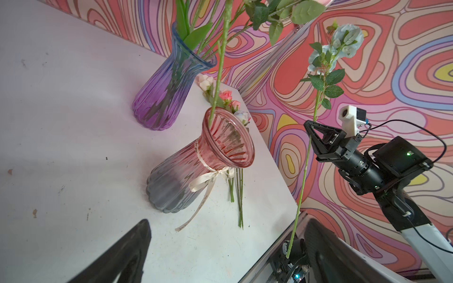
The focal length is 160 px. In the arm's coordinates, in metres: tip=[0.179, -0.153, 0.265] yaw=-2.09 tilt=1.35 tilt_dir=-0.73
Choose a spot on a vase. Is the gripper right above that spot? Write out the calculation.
Vase: at (161, 96)
Going straight down, the gripper lands at: (105, 280)
Error right in the picture ≈ -0.051 m, ignoring height (the point only appears right of the landing spot because of the viewpoint)
Error up in the picture ≈ 0.279 m
Picture right, in the arm's axes = (cos(yaw), sin(yaw)) = (cos(-2.09), sin(-2.09)) = (-0.496, -0.868)
Picture up, in the arm's axes = (-sin(yaw), cos(yaw)) = (0.868, -0.496)
Move = error right × picture right + error up × picture up = -0.051 × (-0.496, -0.868) + 0.279 × (0.868, -0.496) = (0.267, -0.094) m
New position = tip + move = (0.179, -0.153) + (0.267, -0.094) = (0.446, -0.247) m
Length of the move = √(0.267² + (-0.094)²) = 0.283 m
Lined up (within 0.02 m)? 0.283 ≥ 0.02, so no
